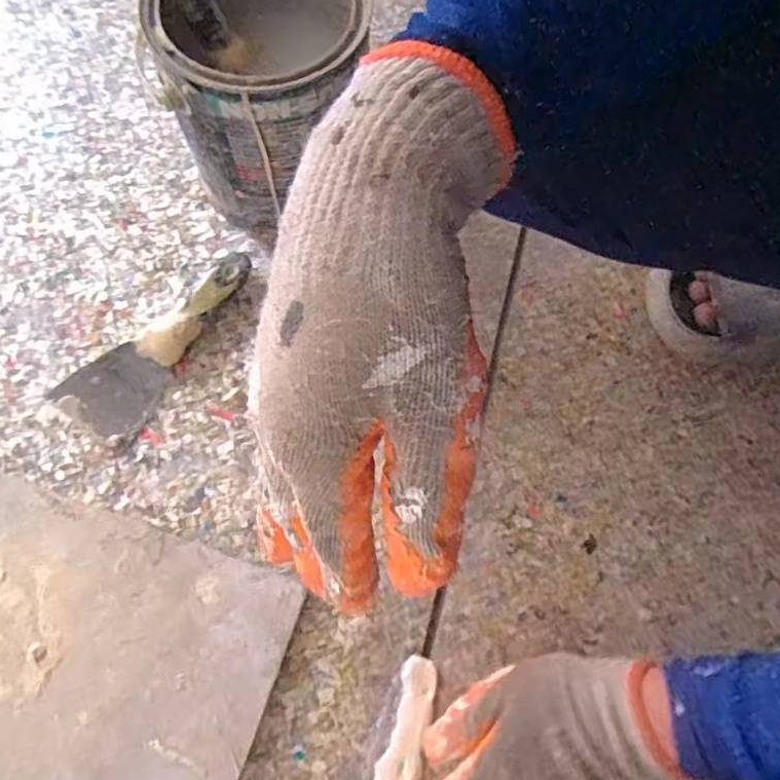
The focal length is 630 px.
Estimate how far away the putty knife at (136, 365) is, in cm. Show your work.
Edge pixels: (60, 411), (251, 262)
Actual size parallel to the image plane ≈ 20.5 cm
Size in the image = √((251 - 60)² + (411 - 262)²) = 242 px
Distance from the camera = focal length × actual size / size in the image = 630 × 20.5 / 242 = 53.4 cm
